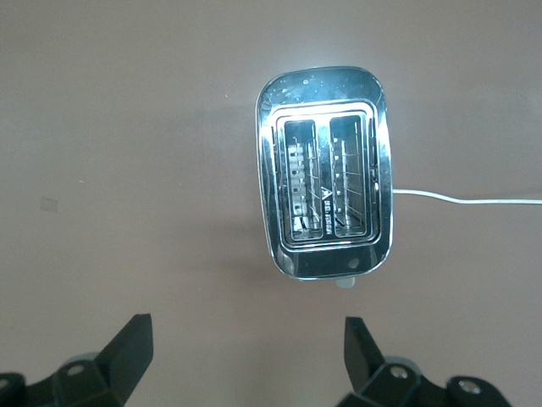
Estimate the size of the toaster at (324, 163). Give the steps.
Actual span ~ 24.8 cm
Endpoints: (315, 67), (335, 278)
Span in the image = sqrt((335 - 315)**2 + (278 - 67)**2) = 212 px
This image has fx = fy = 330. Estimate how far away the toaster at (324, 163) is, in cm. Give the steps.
Distance = focal length * actual span / span in the image = 330 * 24.8 / 212 = 38.6 cm
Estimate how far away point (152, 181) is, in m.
0.567
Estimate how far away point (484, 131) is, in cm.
55.1
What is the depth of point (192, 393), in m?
0.620
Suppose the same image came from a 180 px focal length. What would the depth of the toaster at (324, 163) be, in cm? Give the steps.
Distance = focal length * actual span / span in the image = 180 * 24.8 / 212 = 21.1 cm
